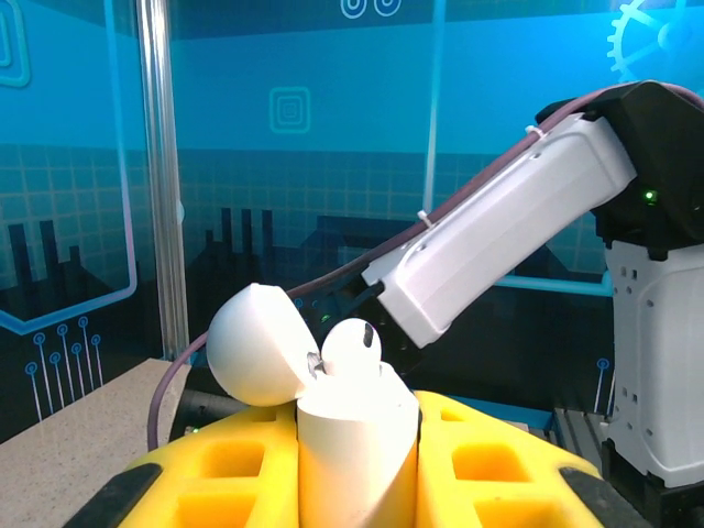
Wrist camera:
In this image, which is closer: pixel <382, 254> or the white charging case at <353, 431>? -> The white charging case at <353, 431>
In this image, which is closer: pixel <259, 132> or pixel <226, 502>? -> Pixel <226, 502>
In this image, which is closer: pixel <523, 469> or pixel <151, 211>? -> Pixel <523, 469>
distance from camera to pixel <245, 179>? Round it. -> 31 in
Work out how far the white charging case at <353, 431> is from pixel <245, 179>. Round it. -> 30 in
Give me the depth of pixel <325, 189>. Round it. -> 29 in
